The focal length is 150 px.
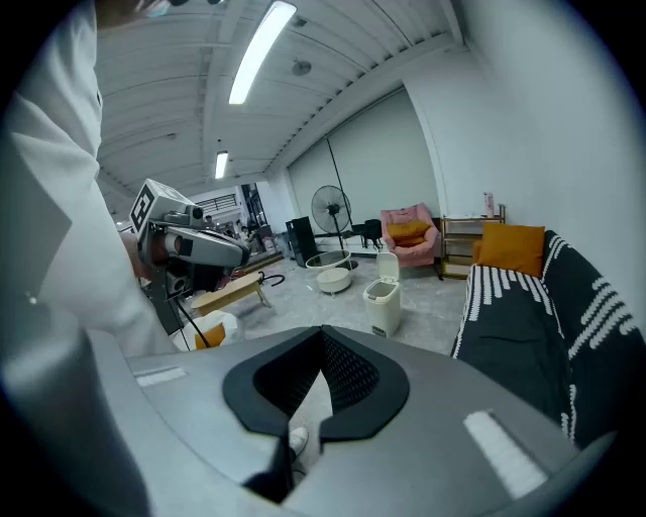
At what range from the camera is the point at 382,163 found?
7.105 feet

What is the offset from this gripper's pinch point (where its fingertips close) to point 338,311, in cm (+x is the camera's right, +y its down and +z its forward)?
(16.9, 56.1, 149.9)

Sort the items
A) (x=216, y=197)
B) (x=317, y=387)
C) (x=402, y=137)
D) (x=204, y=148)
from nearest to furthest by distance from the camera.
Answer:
1. (x=317, y=387)
2. (x=402, y=137)
3. (x=204, y=148)
4. (x=216, y=197)

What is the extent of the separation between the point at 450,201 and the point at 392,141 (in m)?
1.25

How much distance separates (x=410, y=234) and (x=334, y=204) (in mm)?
1292

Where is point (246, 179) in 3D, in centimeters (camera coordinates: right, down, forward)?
(-239.5, -236.8, 418.5)

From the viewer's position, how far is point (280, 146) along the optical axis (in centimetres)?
326.0

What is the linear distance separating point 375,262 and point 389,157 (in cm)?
174.9

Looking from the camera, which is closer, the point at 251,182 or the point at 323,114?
the point at 323,114

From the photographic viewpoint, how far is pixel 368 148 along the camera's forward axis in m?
2.22

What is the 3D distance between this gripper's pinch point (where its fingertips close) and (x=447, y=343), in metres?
1.29

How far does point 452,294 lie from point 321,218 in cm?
217.9

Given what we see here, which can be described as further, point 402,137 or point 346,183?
point 346,183

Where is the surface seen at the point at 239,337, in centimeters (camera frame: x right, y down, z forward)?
(-74.8, 73.6, 116.6)

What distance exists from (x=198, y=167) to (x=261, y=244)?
3136 mm

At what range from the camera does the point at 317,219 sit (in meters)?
2.66

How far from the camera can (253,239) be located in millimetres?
5149

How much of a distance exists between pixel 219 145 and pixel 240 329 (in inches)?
125.84

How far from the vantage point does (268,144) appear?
298.6 centimetres

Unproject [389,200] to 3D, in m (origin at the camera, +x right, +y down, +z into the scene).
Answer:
(1.081, -0.908, 2.340)

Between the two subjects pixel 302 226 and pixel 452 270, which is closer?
pixel 452 270

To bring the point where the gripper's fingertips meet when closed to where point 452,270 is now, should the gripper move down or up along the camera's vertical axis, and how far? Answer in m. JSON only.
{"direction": "down", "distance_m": 0.117}

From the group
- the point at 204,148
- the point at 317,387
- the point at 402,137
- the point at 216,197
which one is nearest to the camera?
the point at 317,387

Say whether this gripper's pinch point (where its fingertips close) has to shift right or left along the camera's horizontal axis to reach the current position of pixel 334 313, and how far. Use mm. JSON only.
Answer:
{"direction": "right", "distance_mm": 124}

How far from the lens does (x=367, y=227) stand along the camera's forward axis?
102.24 inches

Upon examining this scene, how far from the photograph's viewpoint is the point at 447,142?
1.23 metres

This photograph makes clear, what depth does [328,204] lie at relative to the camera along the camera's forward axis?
245.7 cm
